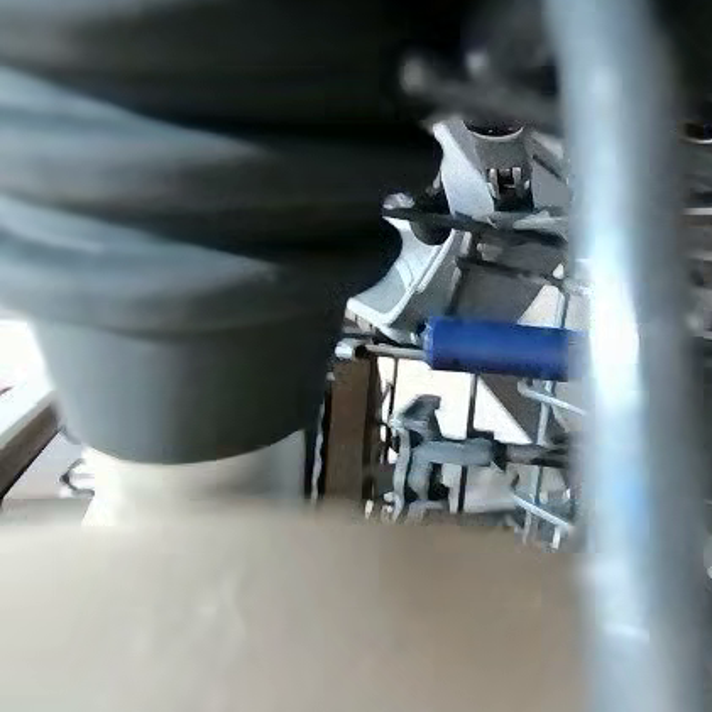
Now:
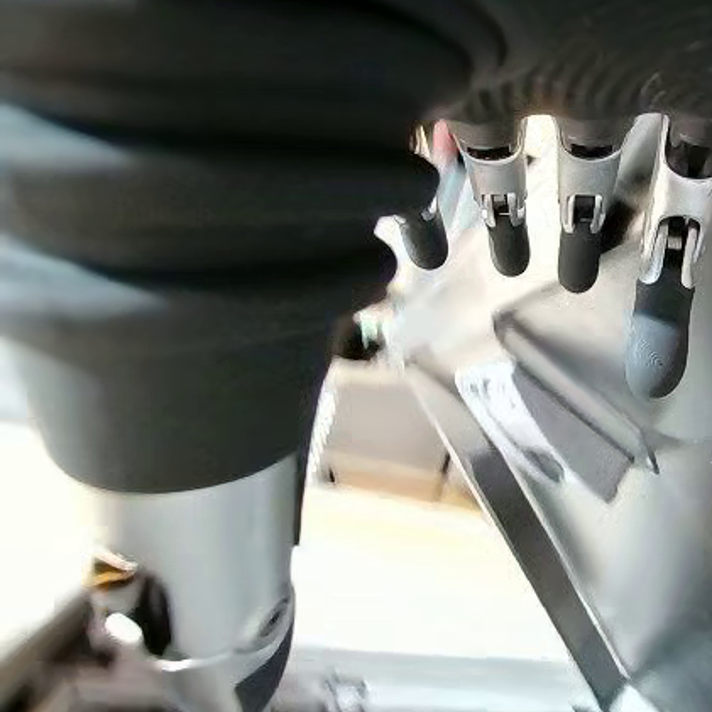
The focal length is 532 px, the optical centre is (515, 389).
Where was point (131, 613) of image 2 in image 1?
moved
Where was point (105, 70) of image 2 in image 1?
on the gripper
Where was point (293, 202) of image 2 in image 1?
on the gripper
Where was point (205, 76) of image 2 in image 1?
on the gripper
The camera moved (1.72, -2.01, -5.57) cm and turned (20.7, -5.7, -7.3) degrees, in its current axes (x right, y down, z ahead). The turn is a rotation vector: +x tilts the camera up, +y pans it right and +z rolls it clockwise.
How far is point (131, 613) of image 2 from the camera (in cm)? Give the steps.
Same point in image 1: it moved, so can't triangulate
Estimated depth: about 7.5 cm
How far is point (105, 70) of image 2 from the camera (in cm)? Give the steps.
Same point in image 1: it moves with the camera, so can't triangulate
Estimated depth: about 4.1 cm
